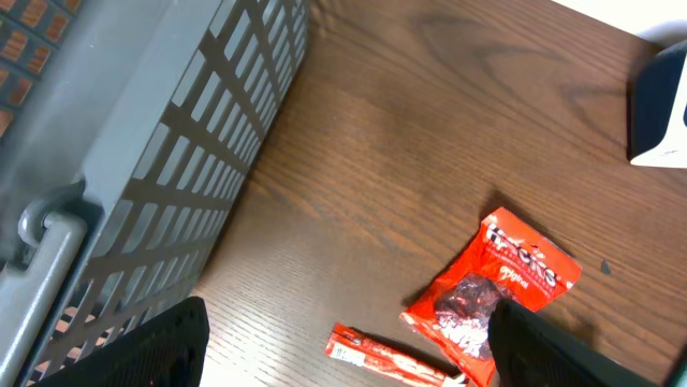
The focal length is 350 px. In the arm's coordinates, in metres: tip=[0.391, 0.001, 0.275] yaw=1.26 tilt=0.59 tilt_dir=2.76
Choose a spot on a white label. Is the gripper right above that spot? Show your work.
White label: at (345, 354)
Going straight down, the gripper lands at: (332, 260)
Offset right in the image ≈ 0.014 m
Offset up in the image ≈ -0.094 m
Image right, in the arm's axes = (cos(yaw), sin(yaw)) = (cos(1.26), sin(1.26)) = (0.306, 0.952)
Image up, in the arm's axes = (-sin(yaw), cos(yaw)) = (-0.952, 0.306)
Move = offset right × image right + offset up × image up = 0.014 × (0.306, 0.952) + (-0.094) × (-0.952, 0.306) = (0.094, -0.015) m
Goal = tip + move = (0.391, 0.001) + (0.094, -0.015) = (0.485, -0.014) m
Length of the move = √(0.094² + (-0.015)²) = 0.095 m
Lined up (within 0.02 m)? 0.095 ≥ 0.02, so no
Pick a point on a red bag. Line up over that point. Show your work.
Red bag: at (511, 264)
Going straight down, the gripper lands at: (332, 260)
Offset right in the image ≈ 0.179 m
Offset up in the image ≈ -0.002 m
Image right, in the arm's axes = (cos(yaw), sin(yaw)) = (cos(1.26), sin(1.26)) = (0.306, 0.952)
Image up, in the arm's axes = (-sin(yaw), cos(yaw)) = (-0.952, 0.306)
Move = offset right × image right + offset up × image up = 0.179 × (0.306, 0.952) + (-0.002) × (-0.952, 0.306) = (0.057, 0.170) m
Goal = tip + move = (0.391, 0.001) + (0.057, 0.170) = (0.448, 0.171) m
Length of the move = √(0.057² + 0.170²) = 0.179 m
Lined up already (within 0.02 m)? 0.179 ≥ 0.02, so no
